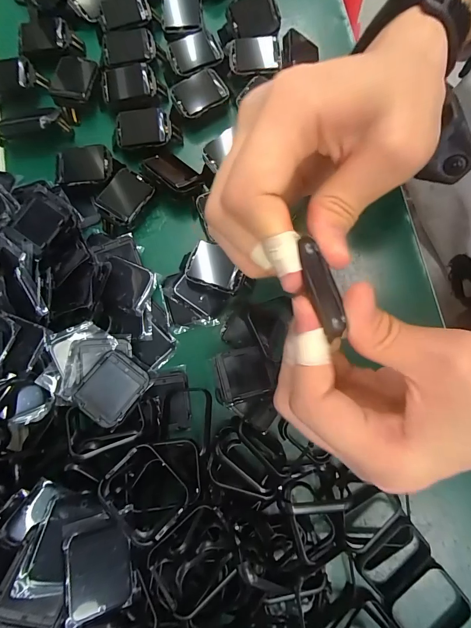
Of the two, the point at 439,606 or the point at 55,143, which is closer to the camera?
the point at 439,606

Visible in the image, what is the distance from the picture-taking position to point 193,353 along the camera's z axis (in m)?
0.230

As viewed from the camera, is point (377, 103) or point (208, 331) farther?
point (208, 331)

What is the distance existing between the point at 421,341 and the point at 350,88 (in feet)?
0.307

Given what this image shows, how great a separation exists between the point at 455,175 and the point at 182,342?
19.3 cm

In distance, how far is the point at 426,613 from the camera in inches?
8.04

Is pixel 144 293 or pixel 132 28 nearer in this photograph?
pixel 144 293

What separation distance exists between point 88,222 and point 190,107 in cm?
11.7

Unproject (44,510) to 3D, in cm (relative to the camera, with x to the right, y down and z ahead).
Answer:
(-9.6, 9.9, 16.5)

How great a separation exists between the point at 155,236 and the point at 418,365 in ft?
0.646

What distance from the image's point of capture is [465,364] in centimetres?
11.8

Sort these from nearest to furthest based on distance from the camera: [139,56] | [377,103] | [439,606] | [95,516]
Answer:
[377,103], [95,516], [439,606], [139,56]

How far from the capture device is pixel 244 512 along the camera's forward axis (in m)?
0.192

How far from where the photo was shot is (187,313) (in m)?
0.232

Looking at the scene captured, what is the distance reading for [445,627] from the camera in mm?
197

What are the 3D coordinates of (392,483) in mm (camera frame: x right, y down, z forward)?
(57, 61, 118)

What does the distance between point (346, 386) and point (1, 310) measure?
21.5cm

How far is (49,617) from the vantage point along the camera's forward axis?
153mm

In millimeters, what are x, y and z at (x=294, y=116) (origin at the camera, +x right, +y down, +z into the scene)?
(20, -66, 110)

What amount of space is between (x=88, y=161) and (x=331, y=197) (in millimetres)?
225

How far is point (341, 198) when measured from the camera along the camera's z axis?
13.0 centimetres

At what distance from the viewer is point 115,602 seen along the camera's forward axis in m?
0.161

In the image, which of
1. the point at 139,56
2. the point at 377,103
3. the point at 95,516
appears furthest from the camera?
the point at 139,56
